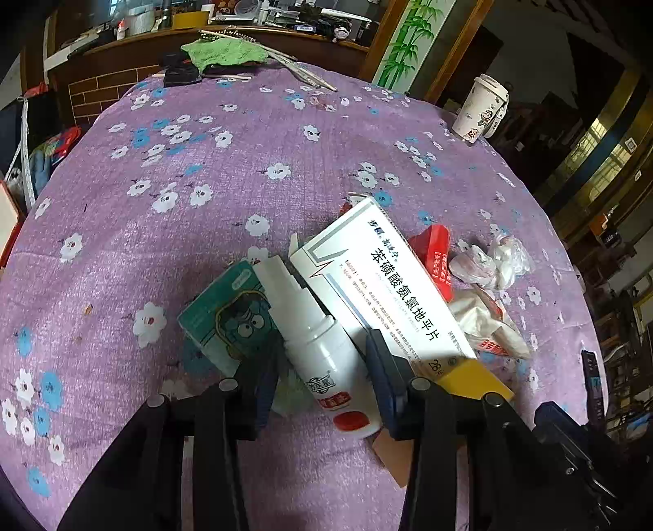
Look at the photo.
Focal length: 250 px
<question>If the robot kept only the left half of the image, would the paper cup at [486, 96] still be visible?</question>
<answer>no</answer>
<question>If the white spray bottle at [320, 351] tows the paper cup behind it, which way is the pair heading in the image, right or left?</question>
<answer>left</answer>
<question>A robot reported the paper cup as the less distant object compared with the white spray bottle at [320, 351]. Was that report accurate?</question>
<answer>no</answer>
